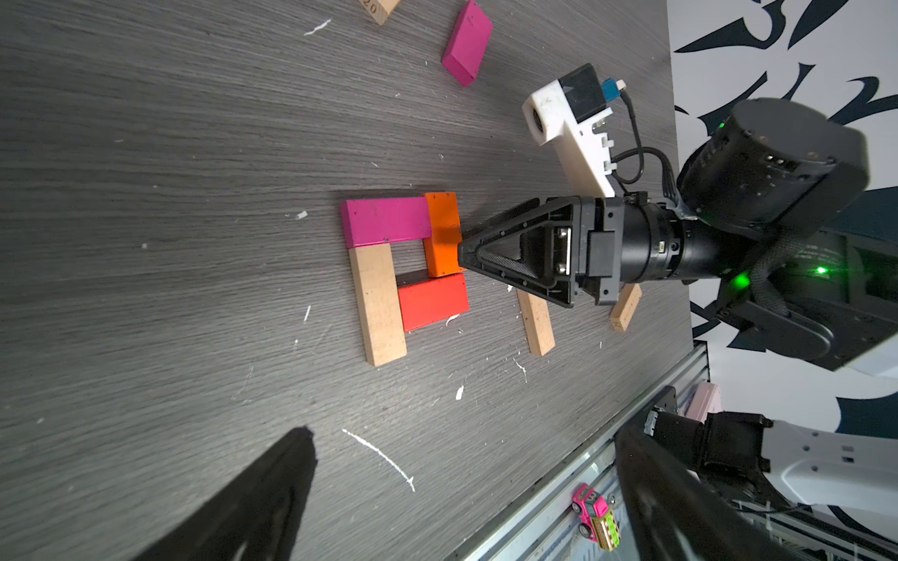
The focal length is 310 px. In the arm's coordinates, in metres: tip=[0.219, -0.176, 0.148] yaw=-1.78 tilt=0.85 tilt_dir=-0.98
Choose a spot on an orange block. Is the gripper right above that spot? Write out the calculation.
Orange block: at (442, 233)
Going straight down, the gripper lands at: (326, 371)
Offset right in the picture: about 0.078 m
Offset up in the picture: about 0.091 m
Picture right, in the arm's axes = (cos(yaw), sin(yaw)) = (cos(-1.78), sin(-1.78)) = (-0.208, -0.978)
Picture up, in the arm's axes = (-sin(yaw), cos(yaw)) = (0.978, -0.208)
Move = offset right * picture right + offset up * picture up = 0.078 * (-0.208, -0.978) + 0.091 * (0.978, -0.208) = (0.073, -0.095) m
Goal = tip + move = (0.219, -0.176) + (0.073, -0.095) = (0.292, -0.271) m
Distance to move = sqrt(0.073^2 + (-0.095)^2) = 0.120 m
Lined up (within 0.02 m)? 0.120 >= 0.02, so no
